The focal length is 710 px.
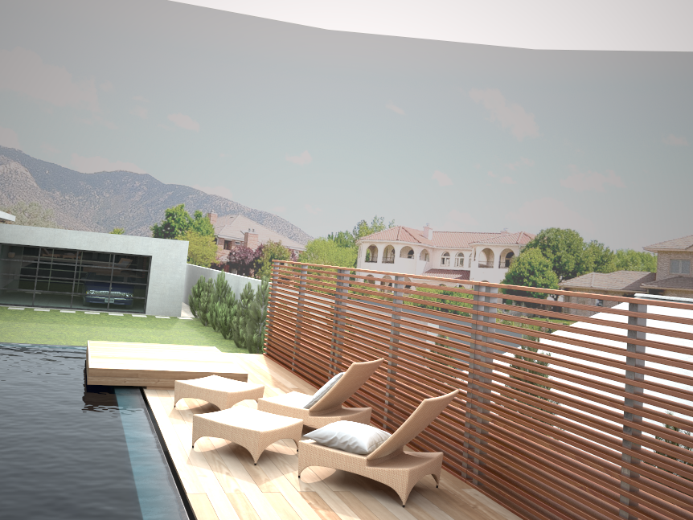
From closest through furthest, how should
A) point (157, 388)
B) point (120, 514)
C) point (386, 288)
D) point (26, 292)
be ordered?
point (120, 514) < point (386, 288) < point (157, 388) < point (26, 292)

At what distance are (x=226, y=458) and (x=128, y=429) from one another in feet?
4.16

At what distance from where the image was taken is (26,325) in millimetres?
19405

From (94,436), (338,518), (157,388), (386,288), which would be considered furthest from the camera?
(157,388)

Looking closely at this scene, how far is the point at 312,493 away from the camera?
18.8 ft

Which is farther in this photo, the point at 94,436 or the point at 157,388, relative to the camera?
the point at 157,388

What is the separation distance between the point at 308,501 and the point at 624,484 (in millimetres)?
2231

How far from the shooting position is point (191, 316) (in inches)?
1052

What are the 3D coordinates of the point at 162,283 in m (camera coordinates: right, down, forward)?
(-6.71, 0.85, 25.96)

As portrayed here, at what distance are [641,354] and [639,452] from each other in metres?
0.60

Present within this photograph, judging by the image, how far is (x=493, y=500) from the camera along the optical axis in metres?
6.01

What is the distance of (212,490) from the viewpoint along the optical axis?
555 centimetres

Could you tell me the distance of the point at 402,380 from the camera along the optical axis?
25.4 ft

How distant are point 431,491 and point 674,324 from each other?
32.6ft

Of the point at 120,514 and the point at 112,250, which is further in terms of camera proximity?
the point at 112,250

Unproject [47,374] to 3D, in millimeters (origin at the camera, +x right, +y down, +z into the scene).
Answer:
(-3921, 1503, 9402)

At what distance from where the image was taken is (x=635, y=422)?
15.3ft

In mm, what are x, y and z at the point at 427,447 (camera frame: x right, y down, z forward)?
(776, 1798, 7110)

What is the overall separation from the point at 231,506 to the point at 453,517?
1647 millimetres

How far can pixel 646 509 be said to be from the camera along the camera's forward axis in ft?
15.2

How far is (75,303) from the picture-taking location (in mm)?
25064

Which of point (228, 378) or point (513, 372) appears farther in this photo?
point (228, 378)

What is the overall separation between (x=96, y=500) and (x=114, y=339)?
1361 centimetres
